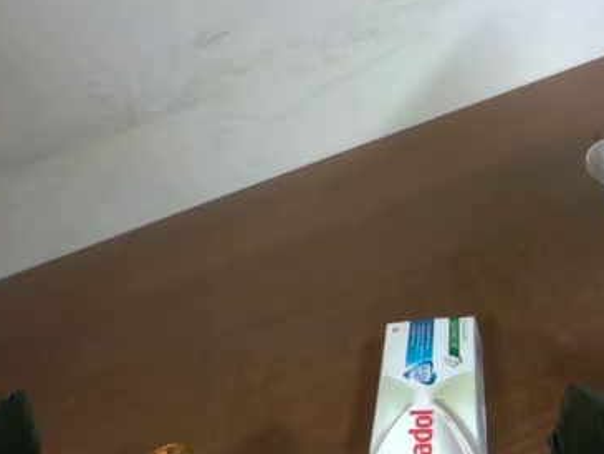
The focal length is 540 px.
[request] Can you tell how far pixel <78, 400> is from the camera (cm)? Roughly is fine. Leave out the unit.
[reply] 40
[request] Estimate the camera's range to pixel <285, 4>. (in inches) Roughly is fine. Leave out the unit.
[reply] 22
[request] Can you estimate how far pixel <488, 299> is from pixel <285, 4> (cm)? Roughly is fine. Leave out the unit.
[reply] 37
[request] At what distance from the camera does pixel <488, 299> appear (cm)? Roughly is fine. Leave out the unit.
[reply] 35
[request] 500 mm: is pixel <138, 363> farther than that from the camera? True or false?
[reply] false
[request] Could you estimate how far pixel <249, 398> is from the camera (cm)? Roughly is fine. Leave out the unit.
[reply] 35
